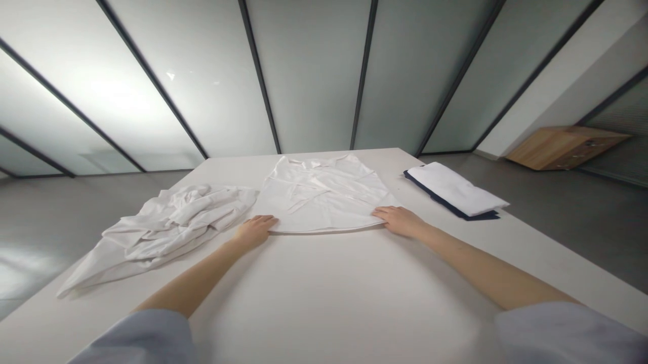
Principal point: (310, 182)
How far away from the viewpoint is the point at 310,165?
32.08 inches

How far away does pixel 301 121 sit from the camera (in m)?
1.885

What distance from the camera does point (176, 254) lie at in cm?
39.7

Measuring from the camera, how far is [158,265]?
1.242 feet

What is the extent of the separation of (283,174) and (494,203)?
2.411ft

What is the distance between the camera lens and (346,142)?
2.123 meters

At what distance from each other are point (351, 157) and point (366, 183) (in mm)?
286

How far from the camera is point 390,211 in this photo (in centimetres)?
44.4

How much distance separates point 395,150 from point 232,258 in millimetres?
992

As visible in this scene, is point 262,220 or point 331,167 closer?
point 262,220

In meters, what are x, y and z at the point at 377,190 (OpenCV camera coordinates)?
(0.257, 0.040, 0.604)

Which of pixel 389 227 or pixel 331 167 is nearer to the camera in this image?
pixel 389 227

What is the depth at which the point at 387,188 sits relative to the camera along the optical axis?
2.028ft

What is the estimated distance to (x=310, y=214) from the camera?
0.509 m

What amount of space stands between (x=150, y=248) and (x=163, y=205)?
9.22 inches

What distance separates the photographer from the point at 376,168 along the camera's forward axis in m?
0.759

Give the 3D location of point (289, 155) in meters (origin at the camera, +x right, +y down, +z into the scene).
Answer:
(-0.123, -0.209, 0.918)

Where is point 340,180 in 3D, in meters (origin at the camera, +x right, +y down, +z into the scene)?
(0.132, -0.016, 0.680)

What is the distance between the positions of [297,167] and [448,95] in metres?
2.105

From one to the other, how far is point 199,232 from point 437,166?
2.820 ft
